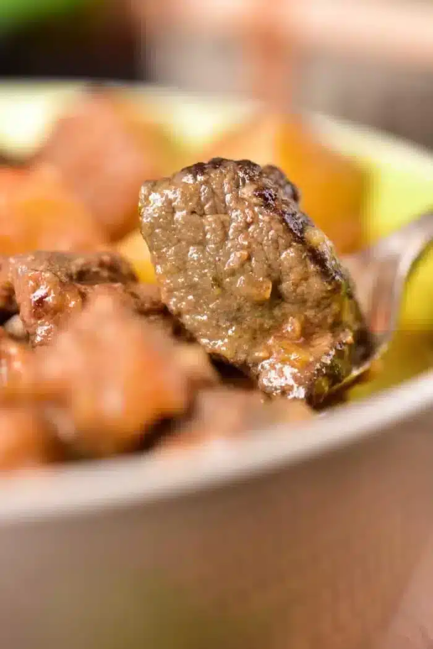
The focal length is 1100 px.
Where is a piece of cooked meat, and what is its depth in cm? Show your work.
Pixel: (252, 275)
Opposite edges: (172, 176), (340, 380)
Size in pixels = √((340 - 172)² + (380 - 176)²) = 264 px
Real size ≈ 3.5 cm
Depth = focal length × real size / size in pixels = 1100 × 3.5 / 264 = 14.6 cm
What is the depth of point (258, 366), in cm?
14.6
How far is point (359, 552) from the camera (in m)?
0.117
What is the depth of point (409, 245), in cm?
18.6
